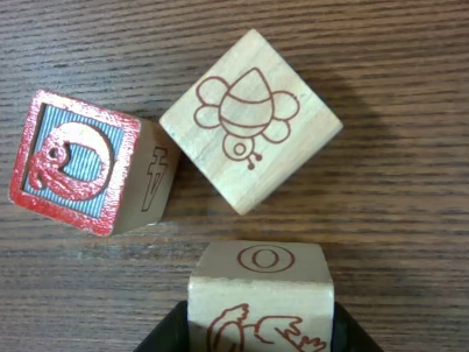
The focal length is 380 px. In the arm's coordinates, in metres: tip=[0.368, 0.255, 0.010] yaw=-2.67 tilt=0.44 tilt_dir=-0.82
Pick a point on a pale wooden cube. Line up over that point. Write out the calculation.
Pale wooden cube: at (261, 282)
Spot straight below the gripper: (258, 319)
Gap right in the image ~ 0.002 m
Gap up in the image ~ 0.013 m
Image right, in the arm's axes = (cos(yaw), sin(yaw)) = (cos(-2.67), sin(-2.67)) = (-0.891, -0.454)
Image up, in the arm's axes = (-sin(yaw), cos(yaw)) = (0.454, -0.891)
Move = gap right * image right + gap up * image up = 0.002 * (-0.891, -0.454) + 0.013 * (0.454, -0.891) = (0.004, -0.012) m
Goal = tip + move = (0.368, 0.255) + (0.004, -0.012) = (0.372, 0.243) m
Distance to move = sqrt(0.004**2 + (-0.012)**2) = 0.013 m
Lined up already (within 0.02 m)? 0.013 < 0.02, so yes
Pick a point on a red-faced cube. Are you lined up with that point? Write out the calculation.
Red-faced cube: at (96, 162)
Spot straight below the gripper: (258, 319)
Gap right in the image ~ -0.038 m
Gap up in the image ~ 0.040 m
Image right, in the arm's axes = (cos(yaw), sin(yaw)) = (cos(-2.67), sin(-2.67)) = (-0.891, -0.454)
Image up, in the arm's axes = (-sin(yaw), cos(yaw)) = (0.454, -0.891)
Move = gap right * image right + gap up * image up = -0.038 * (-0.891, -0.454) + 0.040 * (0.454, -0.891) = (0.052, -0.018) m
Goal = tip + move = (0.368, 0.255) + (0.052, -0.018) = (0.420, 0.237) m
Distance to move = sqrt(0.052**2 + (-0.018)**2) = 0.055 m
Lined up (within 0.02 m)? 0.055 >= 0.02, so no
